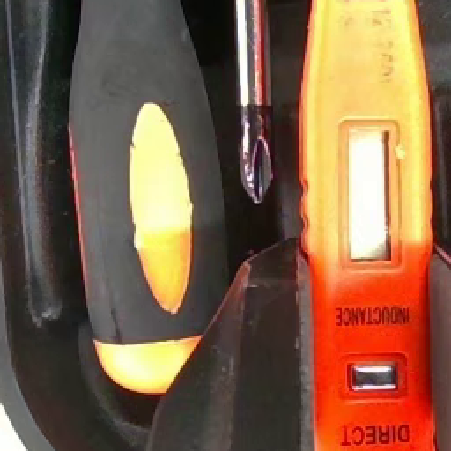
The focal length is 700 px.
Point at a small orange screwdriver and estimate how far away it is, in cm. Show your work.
Location: (363, 154)
Edge pixels: (301, 172), (430, 168)
Size in pixels = √((430 − 301)² + (172 − 168)²) = 129 px
Real size ≈ 1.7 cm
Depth = focal length × real size ÷ size in pixels = 700 × 1.7 ÷ 129 = 9.2 cm
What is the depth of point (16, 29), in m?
0.109
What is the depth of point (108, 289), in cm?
10.8
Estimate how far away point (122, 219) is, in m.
0.106
